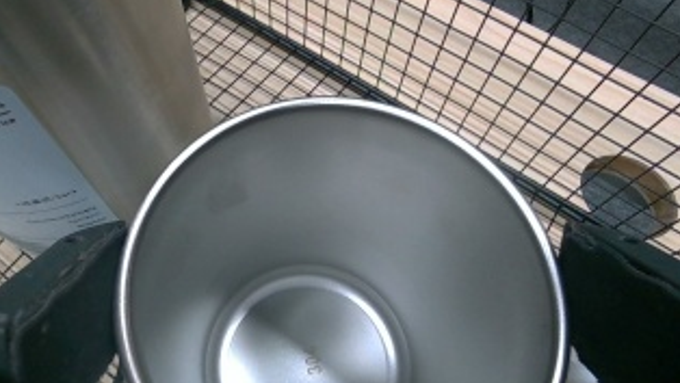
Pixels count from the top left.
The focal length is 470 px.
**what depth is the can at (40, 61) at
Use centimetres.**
Somewhere near 8.2 centimetres.

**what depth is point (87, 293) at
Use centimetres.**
Somewhere near 6.8 centimetres.

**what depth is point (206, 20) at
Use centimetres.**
Somewhere near 28.9 centimetres.

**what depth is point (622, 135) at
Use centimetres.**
Somewhere near 27.8 centimetres.

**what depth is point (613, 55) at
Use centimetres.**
Somewhere near 119.2 centimetres.

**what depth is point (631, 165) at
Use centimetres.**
Somewhere near 26.8 centimetres.

